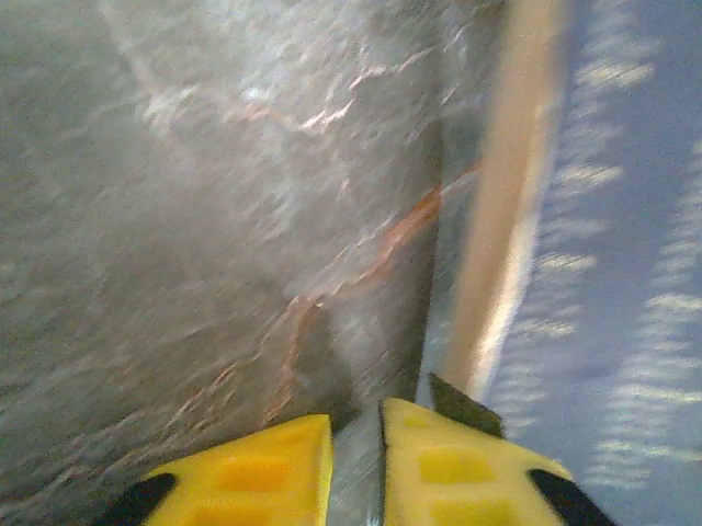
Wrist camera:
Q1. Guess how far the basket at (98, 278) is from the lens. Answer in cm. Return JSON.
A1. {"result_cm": null}

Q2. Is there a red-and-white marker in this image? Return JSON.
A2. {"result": false}

Q3. Taking 16 centimetres as the threshold, is the spot at (259, 75) beyond it from the camera? Return JSON.
A3. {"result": false}

Q4. What is the distance between the camera and the grey table at (199, 219)? Answer in cm. Return JSON.
A4. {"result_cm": 7}

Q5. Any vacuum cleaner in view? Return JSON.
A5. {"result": false}

Q6. Compute the depth of the spot at (319, 456) in camera coordinates. Answer in cm. Return JSON.
A6. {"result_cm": 7}

